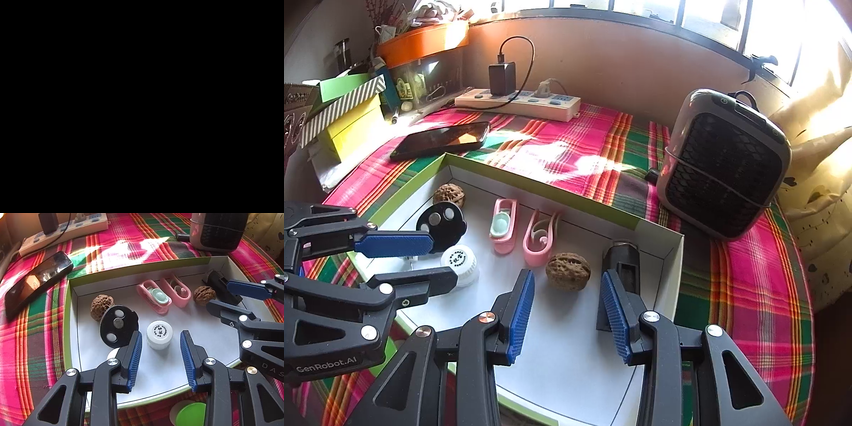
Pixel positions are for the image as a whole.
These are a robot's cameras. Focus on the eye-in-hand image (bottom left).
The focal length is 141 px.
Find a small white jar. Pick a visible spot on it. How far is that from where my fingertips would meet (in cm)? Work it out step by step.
Where the fingertips would meet: at (160, 335), depth ≈ 13.1 cm
Small white jar: at (159, 334), depth ≈ 13.6 cm
Forward = object depth - fingertip depth = 13.6 - 13.1 = 0.5 cm
Right of the fingertips ≈ 0.0 cm
Down from the fingertips ≈ 0.1 cm
Straight-line distance = sqrt(forward^2 + right^2 + down^2) = sqrt(0.5^2 + 0.0^2 + 0.1^2) = 0.5 cm
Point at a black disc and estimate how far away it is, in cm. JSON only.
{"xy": [118, 326], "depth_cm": 12.9}
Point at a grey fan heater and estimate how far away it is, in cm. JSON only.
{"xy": [218, 218], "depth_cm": 20.7}
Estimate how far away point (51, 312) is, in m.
0.153
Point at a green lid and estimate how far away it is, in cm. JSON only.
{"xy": [189, 418], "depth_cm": 8.2}
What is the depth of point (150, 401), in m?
0.085
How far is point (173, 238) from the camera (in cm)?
28.7
